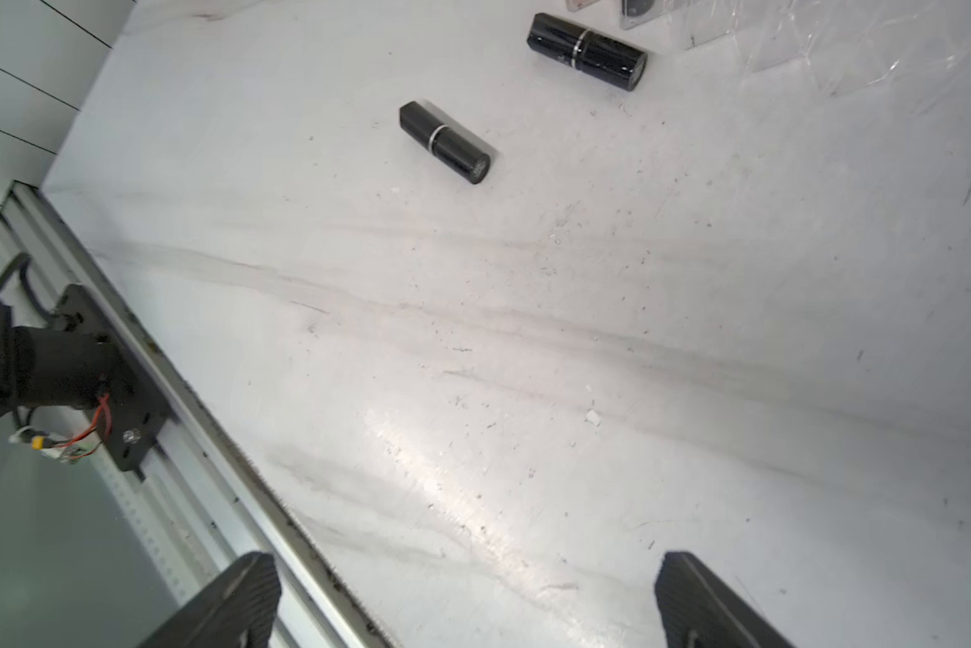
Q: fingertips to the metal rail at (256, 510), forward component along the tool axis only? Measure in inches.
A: 6.7 in.
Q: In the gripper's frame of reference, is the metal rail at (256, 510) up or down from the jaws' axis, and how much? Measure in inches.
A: Shift 6.7 in down.
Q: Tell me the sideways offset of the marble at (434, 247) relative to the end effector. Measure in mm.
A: Close to 25 mm to the left.
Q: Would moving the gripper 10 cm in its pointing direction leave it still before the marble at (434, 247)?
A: Yes.
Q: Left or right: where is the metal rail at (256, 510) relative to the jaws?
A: Pretty sure it's left.
